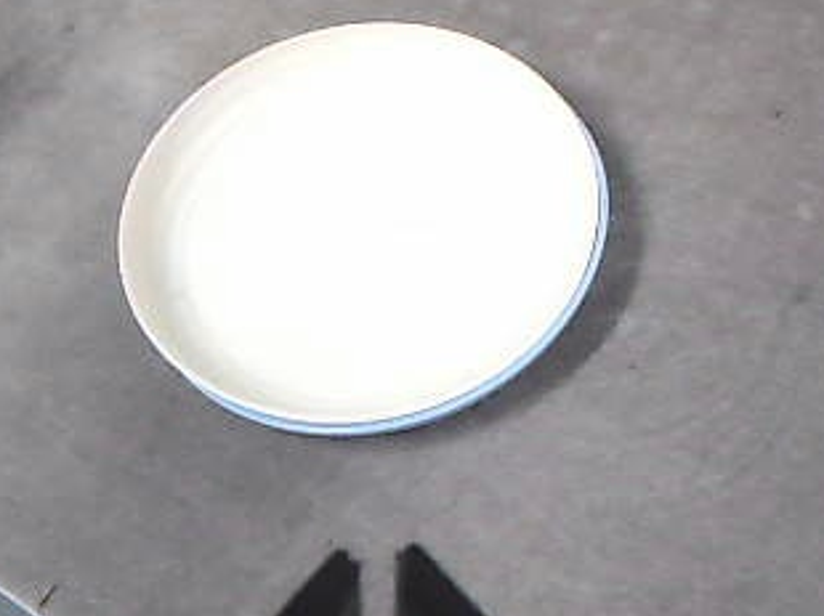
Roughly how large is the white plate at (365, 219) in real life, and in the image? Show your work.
Actual size ≈ 19.6 cm
Opposite edges: (201, 388), (524, 65)
Size in pixels = √((524 - 201)² + (388 - 65)²) = 457 px
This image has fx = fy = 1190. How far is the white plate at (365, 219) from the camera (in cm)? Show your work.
Distance = focal length × actual size / size in pixels = 1190 × 19.6 / 457 = 51.0 cm
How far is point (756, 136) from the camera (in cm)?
50.5
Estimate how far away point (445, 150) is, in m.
0.527
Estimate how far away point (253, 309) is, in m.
0.507
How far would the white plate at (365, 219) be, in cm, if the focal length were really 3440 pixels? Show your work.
Distance = focal length × actual size / size in pixels = 3440 × 19.6 / 457 = 147.5 cm
